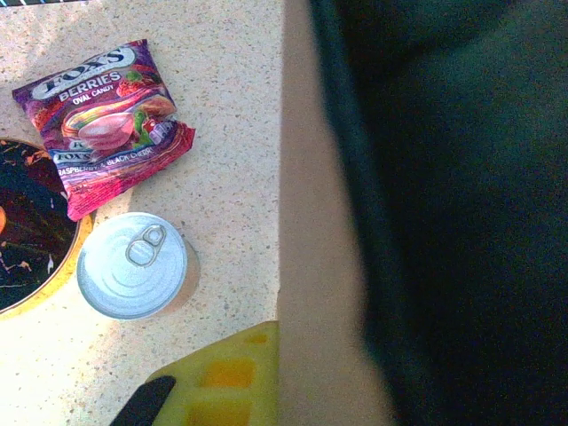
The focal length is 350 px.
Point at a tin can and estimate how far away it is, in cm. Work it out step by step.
Location: (131, 266)
Opposite edges: (91, 306), (172, 225)
Apparent size = √((172 − 91)² + (306 − 225)²) = 115 px
Actual size ≈ 7.5 cm
Distance from the camera = focal length × actual size / apparent size = 350 × 7.5 / 115 = 22.8 cm
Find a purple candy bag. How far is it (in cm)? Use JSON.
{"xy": [102, 120], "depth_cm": 29.8}
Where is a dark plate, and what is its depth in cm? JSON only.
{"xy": [31, 231], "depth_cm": 27.5}
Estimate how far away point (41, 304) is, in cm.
28.2
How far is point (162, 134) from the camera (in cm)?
28.9
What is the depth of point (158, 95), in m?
0.307
